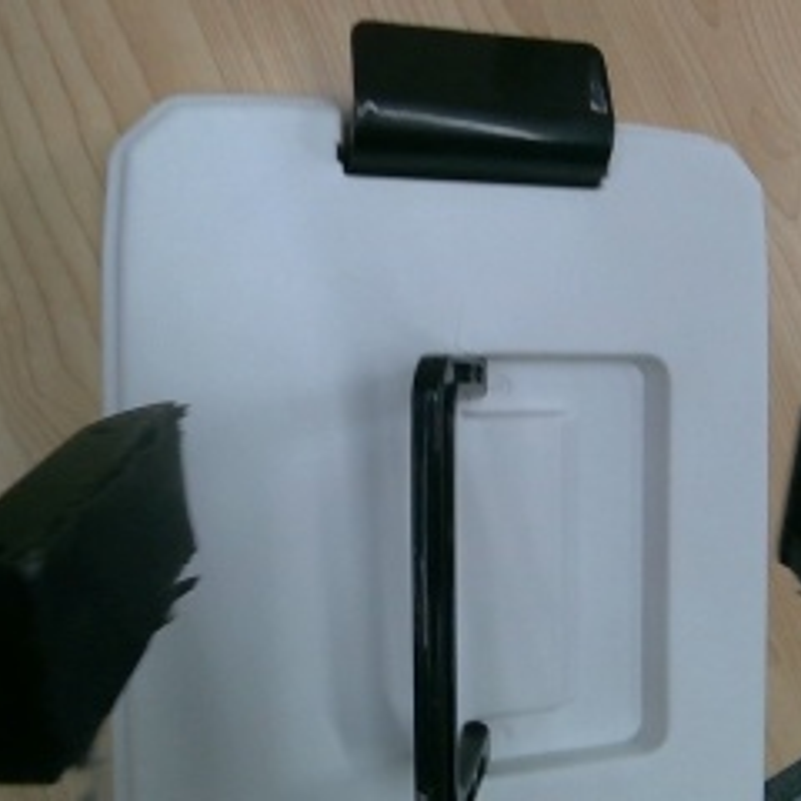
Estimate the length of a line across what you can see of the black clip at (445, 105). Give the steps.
True span ≈ 6.4 cm
Opposite edges: (354, 96), (613, 123)
Span in pixels = sqrt((613 - 354)^2 + (123 - 96)^2) = 260 px
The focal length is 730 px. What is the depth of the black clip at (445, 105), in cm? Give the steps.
Depth = focal length * true span / span in pixels = 730 * 6.4 / 260 = 18.0 cm
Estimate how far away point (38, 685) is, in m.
0.065
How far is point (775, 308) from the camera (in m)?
0.234
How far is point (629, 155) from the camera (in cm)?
19.2
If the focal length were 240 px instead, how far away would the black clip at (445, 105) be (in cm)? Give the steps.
Depth = focal length * true span / span in pixels = 240 * 6.4 / 260 = 5.9 cm
